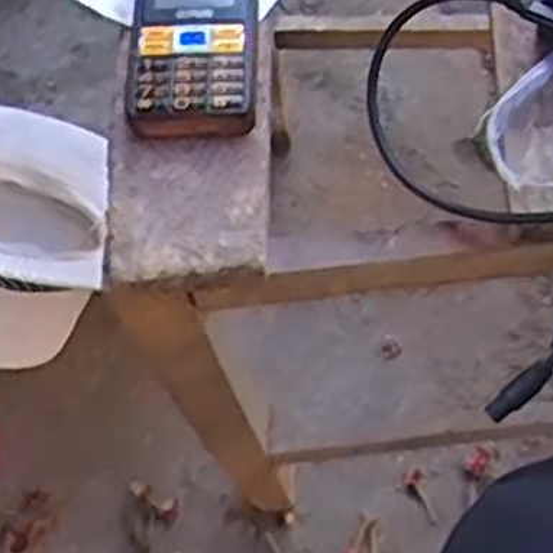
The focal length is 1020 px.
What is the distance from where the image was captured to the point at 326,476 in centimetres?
81.2

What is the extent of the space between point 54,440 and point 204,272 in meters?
0.479

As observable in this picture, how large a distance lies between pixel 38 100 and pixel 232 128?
600 millimetres

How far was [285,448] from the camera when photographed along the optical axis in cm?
69.6

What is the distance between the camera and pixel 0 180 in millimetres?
914

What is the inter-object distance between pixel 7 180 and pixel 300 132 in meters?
0.264

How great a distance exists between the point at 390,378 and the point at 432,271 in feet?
1.358

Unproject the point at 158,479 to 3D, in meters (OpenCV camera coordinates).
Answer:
(-0.093, 0.162, 0.848)

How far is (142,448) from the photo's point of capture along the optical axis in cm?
87.1

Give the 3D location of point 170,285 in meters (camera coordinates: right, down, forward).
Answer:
(-0.045, 0.004, 0.447)

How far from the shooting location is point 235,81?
455mm

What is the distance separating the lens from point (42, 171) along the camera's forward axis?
932mm

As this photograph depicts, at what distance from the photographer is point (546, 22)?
43.6cm

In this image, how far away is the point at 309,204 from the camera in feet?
3.041

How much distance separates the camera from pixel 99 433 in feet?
2.882

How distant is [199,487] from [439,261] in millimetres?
449

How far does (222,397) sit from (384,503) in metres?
0.280

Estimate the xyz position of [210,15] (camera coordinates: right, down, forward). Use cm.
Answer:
(-3.1, -12.1, 47.2)
